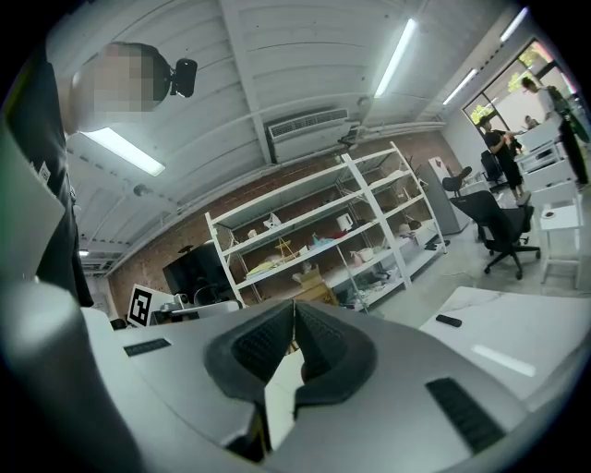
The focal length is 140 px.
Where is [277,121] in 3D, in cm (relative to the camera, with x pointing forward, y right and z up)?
(167.3, -28.0, 160.2)

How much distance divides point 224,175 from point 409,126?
4.114m

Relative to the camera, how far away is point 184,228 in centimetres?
217.6

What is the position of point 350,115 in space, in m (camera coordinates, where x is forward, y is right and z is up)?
(1.989, 0.966, 2.125)

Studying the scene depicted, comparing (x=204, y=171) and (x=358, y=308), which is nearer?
(x=358, y=308)

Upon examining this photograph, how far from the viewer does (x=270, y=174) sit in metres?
2.297

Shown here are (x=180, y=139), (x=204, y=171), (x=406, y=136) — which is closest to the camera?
(x=180, y=139)

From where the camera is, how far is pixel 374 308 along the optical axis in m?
1.484

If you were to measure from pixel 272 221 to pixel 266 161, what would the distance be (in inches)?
43.64

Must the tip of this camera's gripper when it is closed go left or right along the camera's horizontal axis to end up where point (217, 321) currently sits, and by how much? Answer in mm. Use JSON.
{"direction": "left", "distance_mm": 44}

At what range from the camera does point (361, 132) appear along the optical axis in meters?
2.111

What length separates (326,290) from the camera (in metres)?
1.225

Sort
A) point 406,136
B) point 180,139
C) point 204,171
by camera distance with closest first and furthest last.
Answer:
point 180,139
point 204,171
point 406,136

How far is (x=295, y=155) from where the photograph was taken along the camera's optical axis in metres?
2.203

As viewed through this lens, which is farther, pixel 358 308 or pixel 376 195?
pixel 376 195

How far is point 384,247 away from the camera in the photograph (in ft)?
5.596

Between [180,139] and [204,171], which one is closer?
[180,139]

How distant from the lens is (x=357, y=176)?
5.407 ft

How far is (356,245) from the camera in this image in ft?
6.958

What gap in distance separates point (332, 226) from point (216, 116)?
2174 millimetres

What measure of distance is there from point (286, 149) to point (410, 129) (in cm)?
321.3

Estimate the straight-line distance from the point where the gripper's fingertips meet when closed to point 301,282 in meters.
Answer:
1.412

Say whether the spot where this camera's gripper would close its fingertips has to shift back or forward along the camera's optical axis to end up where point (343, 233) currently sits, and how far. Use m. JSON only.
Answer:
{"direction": "forward", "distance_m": 1.444}

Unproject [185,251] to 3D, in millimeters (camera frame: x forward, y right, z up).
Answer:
(1718, -1642, -271)

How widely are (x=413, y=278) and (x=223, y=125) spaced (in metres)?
3.059

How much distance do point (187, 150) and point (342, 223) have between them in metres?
2.291

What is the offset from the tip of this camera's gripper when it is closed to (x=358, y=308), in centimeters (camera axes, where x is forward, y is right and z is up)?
(130.9, 71.6, -80.8)
